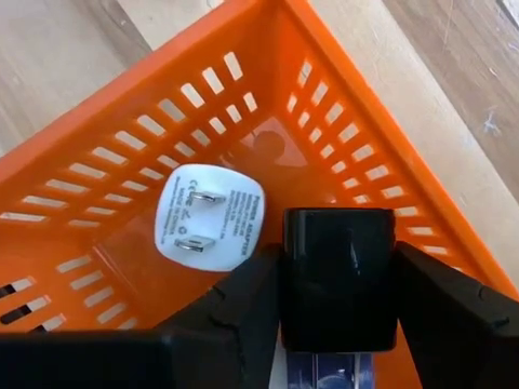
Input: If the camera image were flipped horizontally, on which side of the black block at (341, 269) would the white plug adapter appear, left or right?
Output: Right
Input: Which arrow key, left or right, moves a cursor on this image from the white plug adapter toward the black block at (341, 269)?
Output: Right
